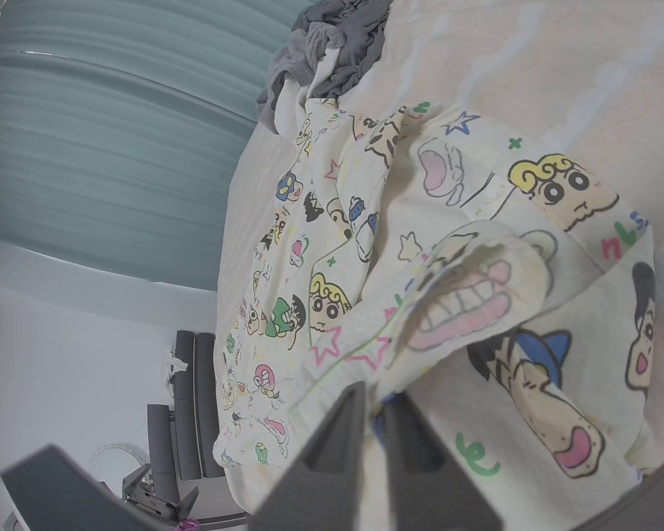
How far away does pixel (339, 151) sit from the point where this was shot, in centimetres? About 19.0 cm.
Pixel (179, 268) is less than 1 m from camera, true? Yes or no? No.
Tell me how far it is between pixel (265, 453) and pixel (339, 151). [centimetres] About 33.5 cm.
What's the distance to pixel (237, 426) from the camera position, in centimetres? About 27.9 cm.
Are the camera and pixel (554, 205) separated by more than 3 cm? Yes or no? Yes.
